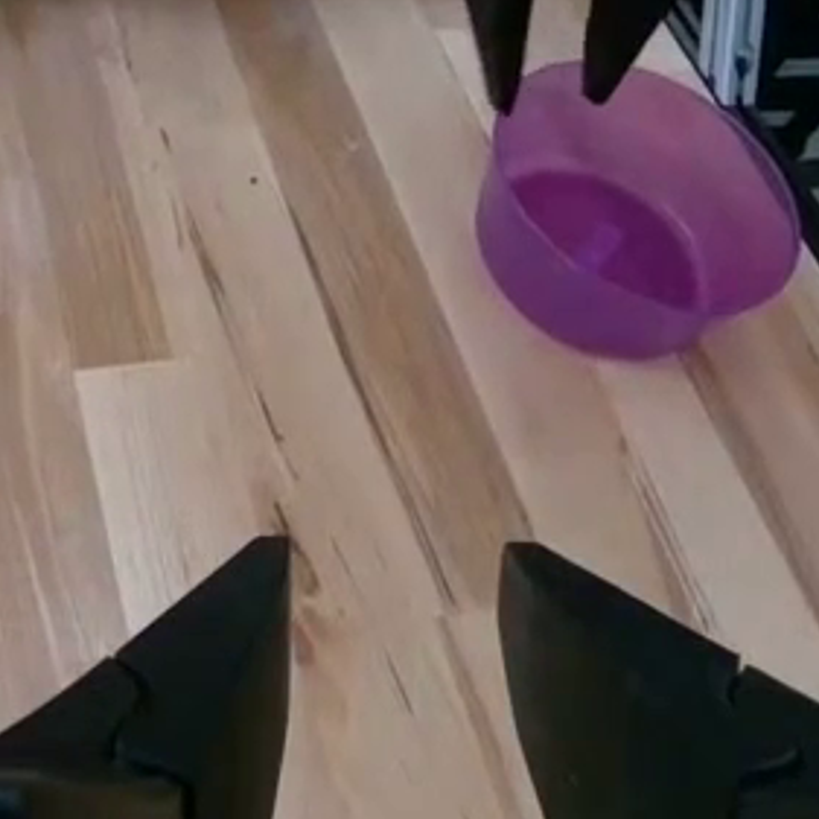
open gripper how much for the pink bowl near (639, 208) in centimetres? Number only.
11.7
